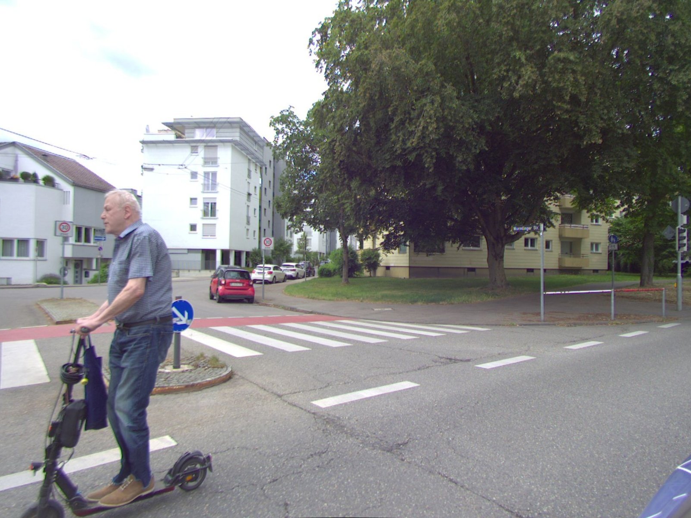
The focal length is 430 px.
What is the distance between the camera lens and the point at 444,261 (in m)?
33.0

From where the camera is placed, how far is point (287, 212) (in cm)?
2848

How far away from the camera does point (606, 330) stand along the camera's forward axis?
10.8m

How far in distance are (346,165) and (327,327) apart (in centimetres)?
842

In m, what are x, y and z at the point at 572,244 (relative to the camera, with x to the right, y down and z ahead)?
(21.97, -1.31, 41.46)

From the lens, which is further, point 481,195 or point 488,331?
point 481,195

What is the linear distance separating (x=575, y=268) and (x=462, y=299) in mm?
27254

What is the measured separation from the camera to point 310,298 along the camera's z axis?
20.5 metres

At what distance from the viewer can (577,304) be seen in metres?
17.0

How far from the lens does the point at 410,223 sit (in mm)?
21456

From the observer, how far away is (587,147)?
1577cm

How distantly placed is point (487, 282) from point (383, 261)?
34.1 feet

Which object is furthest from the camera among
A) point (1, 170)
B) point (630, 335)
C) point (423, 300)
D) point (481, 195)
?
point (1, 170)

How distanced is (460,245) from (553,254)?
53.1ft

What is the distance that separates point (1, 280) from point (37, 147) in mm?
12227

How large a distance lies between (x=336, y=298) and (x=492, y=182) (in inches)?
331

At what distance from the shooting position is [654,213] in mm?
21639

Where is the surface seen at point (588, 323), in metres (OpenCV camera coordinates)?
(7.19, 1.83, 12.69)

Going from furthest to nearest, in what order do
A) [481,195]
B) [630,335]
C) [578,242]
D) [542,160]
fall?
[578,242], [481,195], [542,160], [630,335]

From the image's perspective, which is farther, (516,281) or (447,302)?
(516,281)

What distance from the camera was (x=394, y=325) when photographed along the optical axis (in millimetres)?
11924

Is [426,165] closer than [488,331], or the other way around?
[488,331]

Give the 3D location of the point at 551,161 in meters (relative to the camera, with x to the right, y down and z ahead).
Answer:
(7.70, -3.52, 15.97)
